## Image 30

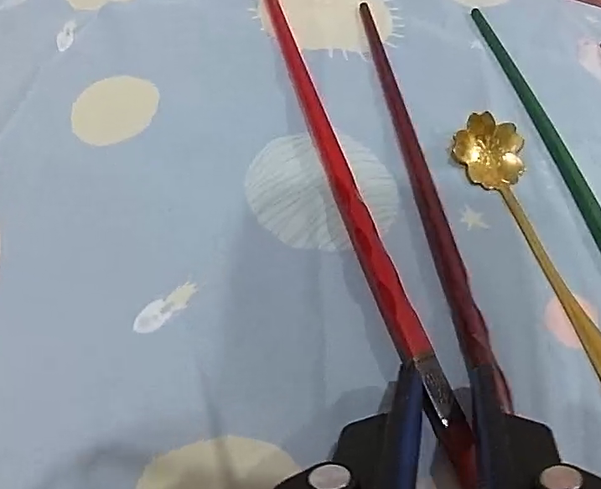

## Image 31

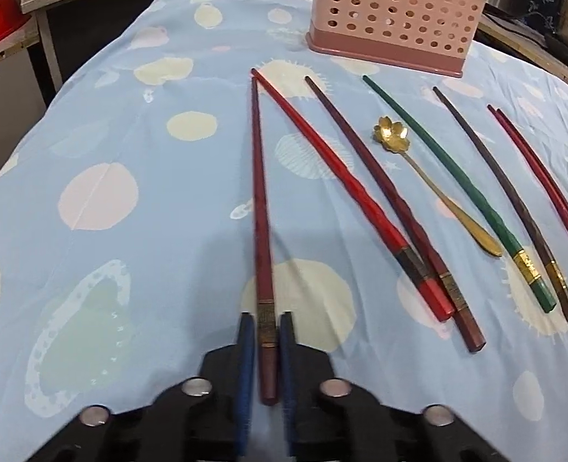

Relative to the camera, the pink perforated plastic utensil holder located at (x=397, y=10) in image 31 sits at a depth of 26.9 cm.
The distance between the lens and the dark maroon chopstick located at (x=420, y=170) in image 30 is 16.3 cm.
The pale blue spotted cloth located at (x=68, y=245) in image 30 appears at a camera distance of 14.3 cm.
